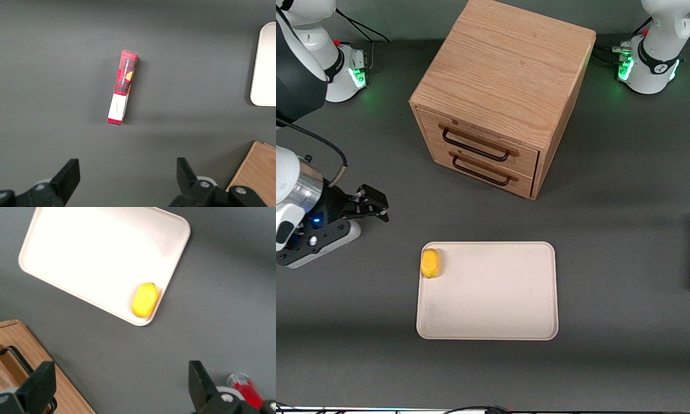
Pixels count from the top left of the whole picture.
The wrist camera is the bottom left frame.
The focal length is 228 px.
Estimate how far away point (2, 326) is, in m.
0.538
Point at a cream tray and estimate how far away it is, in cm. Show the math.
Location: (102, 234)
Edge pixels: (30, 222), (171, 276)
Span in the image = sqrt((171 - 30)^2 + (276 - 222)^2) = 151 px
Actual span: about 38.5 cm
Distance from the camera = focal length * actual span / span in the image = 228 * 38.5 / 151 = 58.1 cm
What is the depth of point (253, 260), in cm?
49.0
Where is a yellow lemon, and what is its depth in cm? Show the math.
Location: (144, 298)
Edge pixels: (139, 317), (151, 283)
Span in the image = sqrt((151 - 139)^2 + (317 - 283)^2) = 36 px
Actual span: about 8.1 cm
Distance from the camera = focal length * actual span / span in the image = 228 * 8.1 / 36 = 51.3 cm
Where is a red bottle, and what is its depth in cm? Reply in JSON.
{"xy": [246, 391], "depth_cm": 43.2}
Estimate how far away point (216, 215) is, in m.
0.501
